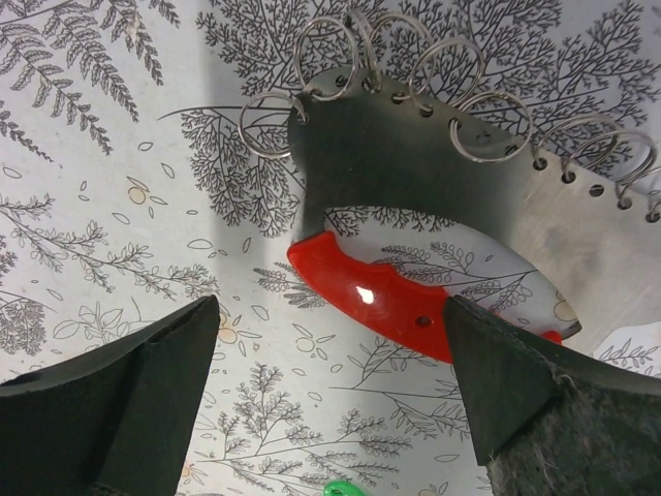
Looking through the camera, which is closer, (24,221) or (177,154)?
(177,154)

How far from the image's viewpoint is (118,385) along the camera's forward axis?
8.0 centimetres

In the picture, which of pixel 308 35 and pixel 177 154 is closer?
pixel 308 35

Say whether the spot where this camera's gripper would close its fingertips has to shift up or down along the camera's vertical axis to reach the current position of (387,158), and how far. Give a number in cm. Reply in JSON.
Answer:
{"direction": "up", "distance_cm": 5.1}

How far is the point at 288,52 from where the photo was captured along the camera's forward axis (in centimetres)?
13.3

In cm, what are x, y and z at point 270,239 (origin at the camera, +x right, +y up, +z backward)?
(-2.6, 0.5, -16.1)

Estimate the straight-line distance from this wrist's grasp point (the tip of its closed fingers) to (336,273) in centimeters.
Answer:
1.4

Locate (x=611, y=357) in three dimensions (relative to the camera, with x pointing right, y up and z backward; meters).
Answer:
(0.108, -0.041, -0.155)

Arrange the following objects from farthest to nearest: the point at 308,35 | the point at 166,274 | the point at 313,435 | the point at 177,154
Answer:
the point at 313,435 > the point at 166,274 > the point at 177,154 > the point at 308,35

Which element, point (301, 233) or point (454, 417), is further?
point (454, 417)

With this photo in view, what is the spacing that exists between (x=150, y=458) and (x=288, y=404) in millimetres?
107

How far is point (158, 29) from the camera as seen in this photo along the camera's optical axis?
0.137m

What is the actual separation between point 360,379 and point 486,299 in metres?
0.066

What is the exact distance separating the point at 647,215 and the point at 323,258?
0.112 m

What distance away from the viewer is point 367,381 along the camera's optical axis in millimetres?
181

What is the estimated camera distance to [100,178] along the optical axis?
164mm

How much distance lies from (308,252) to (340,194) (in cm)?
2.6

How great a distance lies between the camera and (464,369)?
128 mm

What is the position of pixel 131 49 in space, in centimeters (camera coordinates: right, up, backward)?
(-7.2, 7.2, -14.1)

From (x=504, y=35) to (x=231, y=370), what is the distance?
174mm

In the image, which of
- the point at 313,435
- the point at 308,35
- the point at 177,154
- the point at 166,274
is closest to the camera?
the point at 308,35

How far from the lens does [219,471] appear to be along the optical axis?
0.742 feet

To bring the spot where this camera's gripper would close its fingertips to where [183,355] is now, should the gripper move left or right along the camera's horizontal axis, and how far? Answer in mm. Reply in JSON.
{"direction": "left", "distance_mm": 42}

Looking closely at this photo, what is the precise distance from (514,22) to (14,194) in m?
0.206

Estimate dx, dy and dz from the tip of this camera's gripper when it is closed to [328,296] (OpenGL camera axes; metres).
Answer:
(-0.001, 0.001, -0.013)

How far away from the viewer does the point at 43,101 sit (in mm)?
155

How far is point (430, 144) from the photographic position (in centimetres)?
13.4
